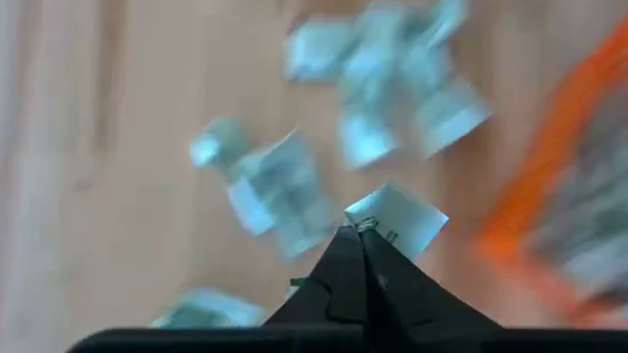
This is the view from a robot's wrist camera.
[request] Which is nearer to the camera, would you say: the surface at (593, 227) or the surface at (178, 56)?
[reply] surface at (593, 227)
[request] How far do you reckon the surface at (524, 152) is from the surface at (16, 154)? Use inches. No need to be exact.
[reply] 11
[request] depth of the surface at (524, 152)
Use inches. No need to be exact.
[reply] 9
